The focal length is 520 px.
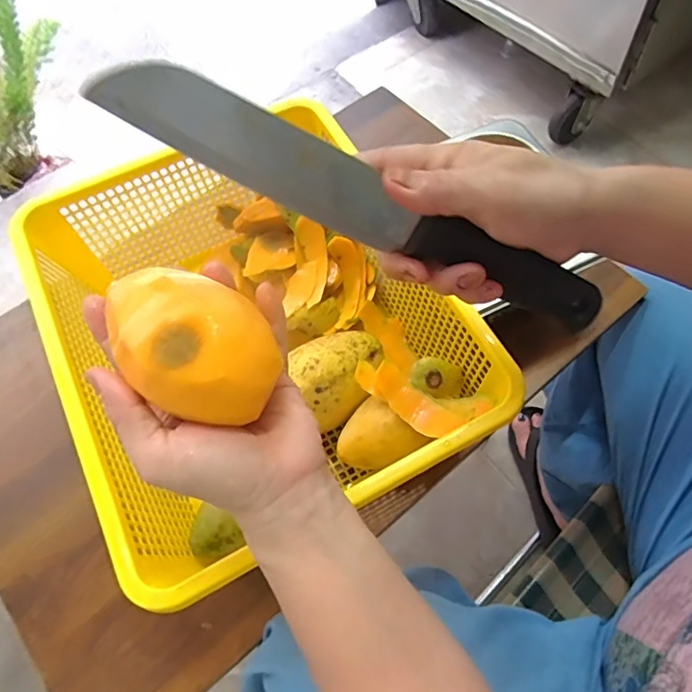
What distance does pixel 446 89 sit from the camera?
1.34m

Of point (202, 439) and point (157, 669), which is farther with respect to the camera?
point (157, 669)

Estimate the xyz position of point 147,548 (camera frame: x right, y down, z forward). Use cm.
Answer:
(-12.3, 12.7, 32.8)

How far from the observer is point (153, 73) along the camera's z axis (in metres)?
0.23

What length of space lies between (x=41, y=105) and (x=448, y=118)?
59.49 inches

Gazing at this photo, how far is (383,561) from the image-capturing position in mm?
266

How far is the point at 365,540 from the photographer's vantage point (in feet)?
0.86

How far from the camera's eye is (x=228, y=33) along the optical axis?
1.87m

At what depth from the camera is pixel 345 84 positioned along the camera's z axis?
139.0 cm

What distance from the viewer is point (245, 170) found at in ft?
0.83

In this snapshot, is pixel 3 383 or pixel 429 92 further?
pixel 429 92

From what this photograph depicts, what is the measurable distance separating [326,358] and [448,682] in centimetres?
23.1

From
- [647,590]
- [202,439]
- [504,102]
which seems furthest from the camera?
[504,102]

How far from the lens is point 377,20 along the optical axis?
4.804 ft

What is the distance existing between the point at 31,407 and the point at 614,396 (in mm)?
564

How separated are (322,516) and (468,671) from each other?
0.391 feet

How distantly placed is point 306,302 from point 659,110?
1351mm

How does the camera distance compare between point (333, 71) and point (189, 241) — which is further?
point (333, 71)

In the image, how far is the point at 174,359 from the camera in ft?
0.75

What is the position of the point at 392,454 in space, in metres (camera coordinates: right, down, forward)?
(0.035, 0.081, 0.377)

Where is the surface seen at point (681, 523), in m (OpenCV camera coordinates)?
(0.319, 0.169, 0.458)

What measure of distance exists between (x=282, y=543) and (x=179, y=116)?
0.20 metres

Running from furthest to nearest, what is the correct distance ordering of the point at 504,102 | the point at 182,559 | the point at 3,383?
the point at 504,102
the point at 3,383
the point at 182,559
